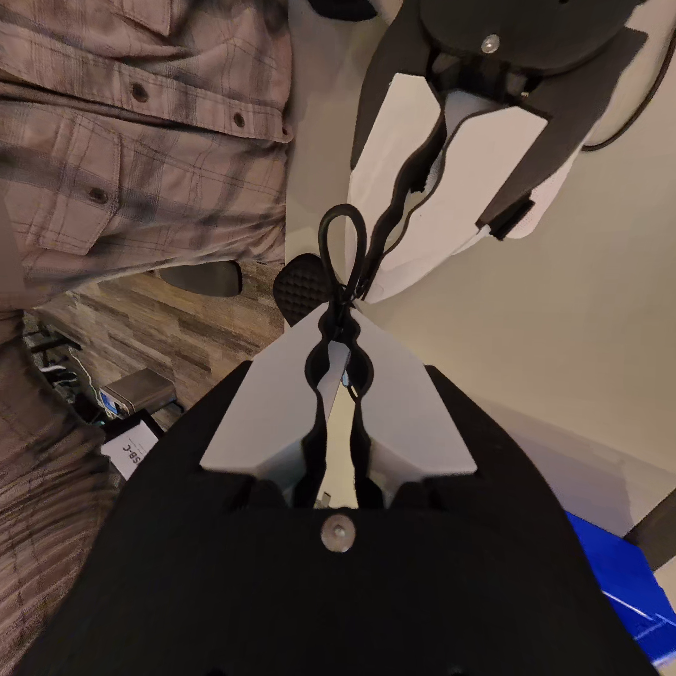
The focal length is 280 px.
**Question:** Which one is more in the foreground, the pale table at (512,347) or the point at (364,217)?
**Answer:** point at (364,217)

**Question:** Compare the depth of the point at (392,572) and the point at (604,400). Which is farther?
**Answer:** point at (604,400)

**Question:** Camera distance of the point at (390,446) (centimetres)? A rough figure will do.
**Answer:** 7

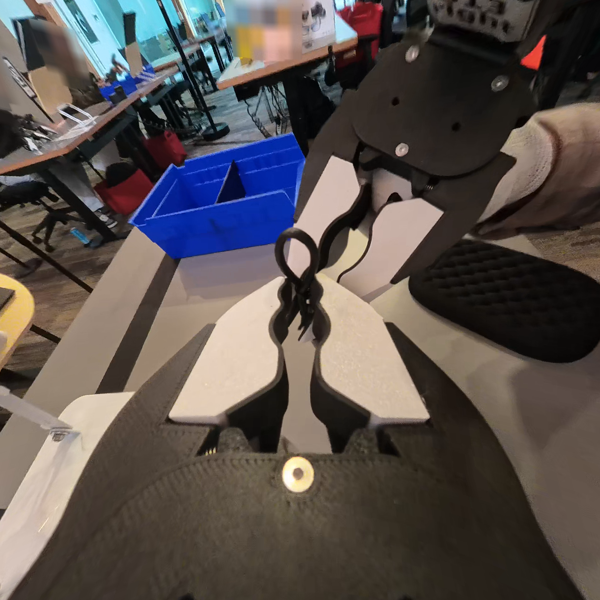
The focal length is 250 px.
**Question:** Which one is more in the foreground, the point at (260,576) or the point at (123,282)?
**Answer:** point at (260,576)

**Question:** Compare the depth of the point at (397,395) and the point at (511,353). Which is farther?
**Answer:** point at (511,353)

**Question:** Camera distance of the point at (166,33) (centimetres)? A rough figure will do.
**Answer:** 482

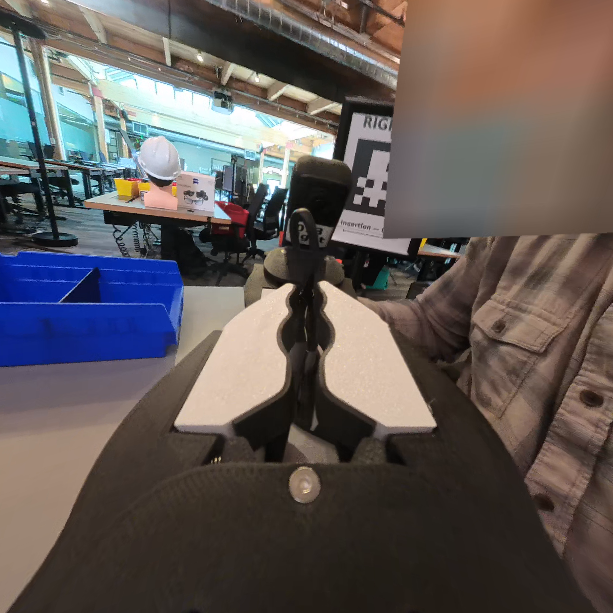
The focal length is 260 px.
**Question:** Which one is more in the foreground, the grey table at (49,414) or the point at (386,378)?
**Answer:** point at (386,378)

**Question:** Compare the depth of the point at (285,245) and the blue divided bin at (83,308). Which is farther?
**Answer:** blue divided bin at (83,308)

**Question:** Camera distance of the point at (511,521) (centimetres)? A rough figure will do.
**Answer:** 5

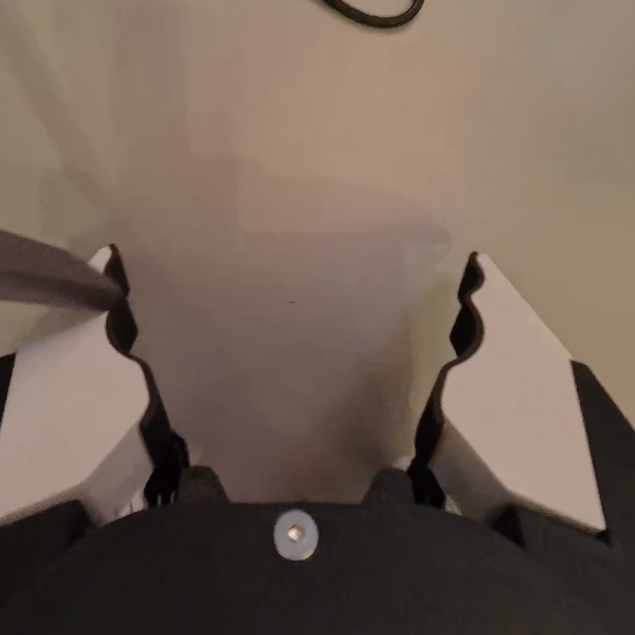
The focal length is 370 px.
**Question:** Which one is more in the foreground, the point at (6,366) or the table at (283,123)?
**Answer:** point at (6,366)

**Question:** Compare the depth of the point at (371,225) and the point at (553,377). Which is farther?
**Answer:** point at (371,225)

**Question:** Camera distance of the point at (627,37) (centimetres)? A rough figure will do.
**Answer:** 18

